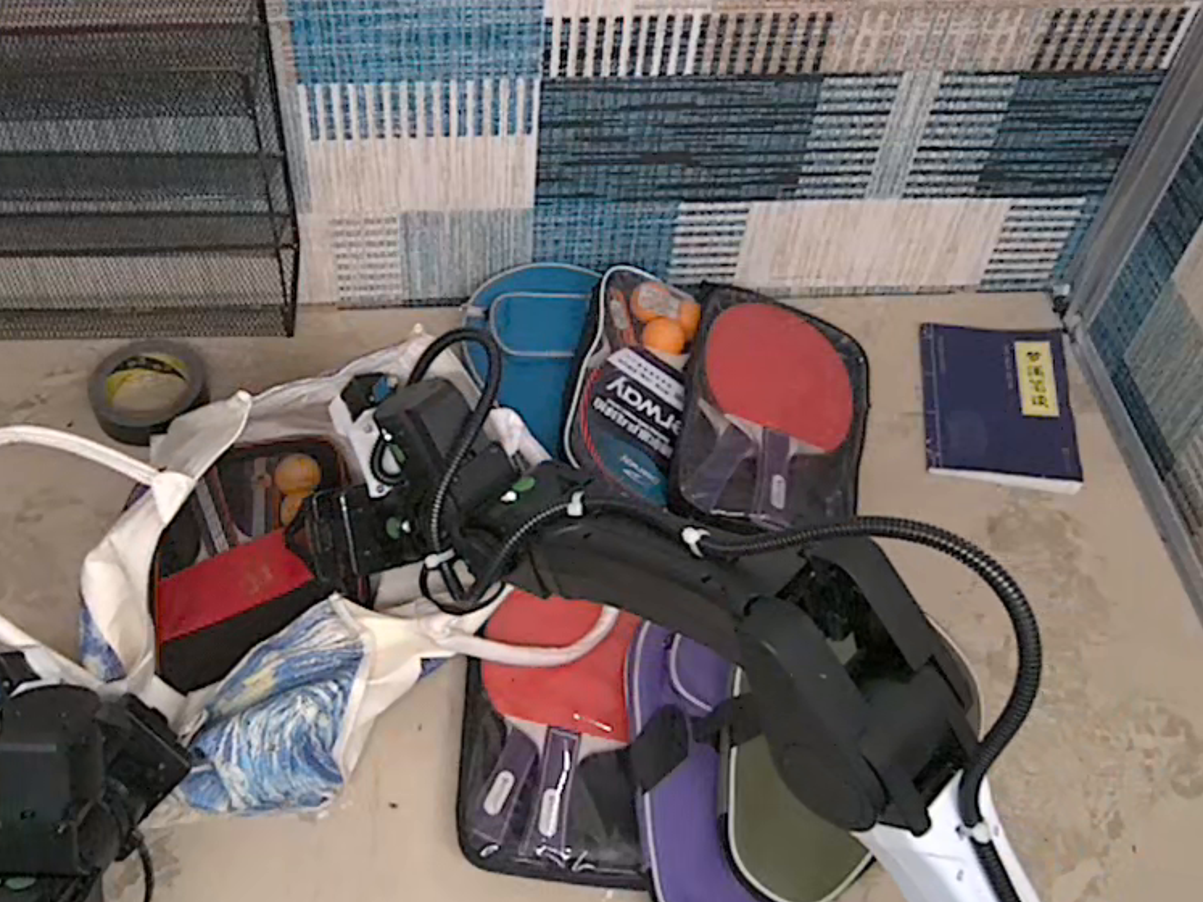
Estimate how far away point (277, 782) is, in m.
0.863
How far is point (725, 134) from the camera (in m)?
1.121
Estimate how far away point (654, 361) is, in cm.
111.5
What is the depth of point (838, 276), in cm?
125.8
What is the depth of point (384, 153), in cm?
113.2
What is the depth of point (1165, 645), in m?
0.991
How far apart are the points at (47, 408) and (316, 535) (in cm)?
40.0
